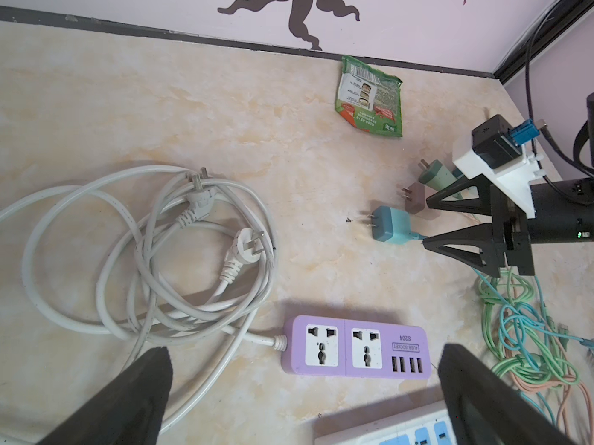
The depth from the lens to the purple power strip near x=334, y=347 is 281 millimeters.
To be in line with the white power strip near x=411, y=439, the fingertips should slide 104 millimeters right.
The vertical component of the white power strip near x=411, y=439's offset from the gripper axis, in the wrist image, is 225 millimeters down.
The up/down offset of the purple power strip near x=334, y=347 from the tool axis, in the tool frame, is 159 millimeters down.
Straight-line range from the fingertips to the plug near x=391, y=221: 307 millimeters.
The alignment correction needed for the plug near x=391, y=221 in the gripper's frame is 120 millimeters right and 104 millimeters down.
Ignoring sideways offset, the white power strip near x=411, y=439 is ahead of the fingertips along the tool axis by 85 millimeters.
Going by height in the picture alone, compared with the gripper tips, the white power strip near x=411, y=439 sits lower.
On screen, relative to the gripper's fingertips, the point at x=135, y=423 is lower.
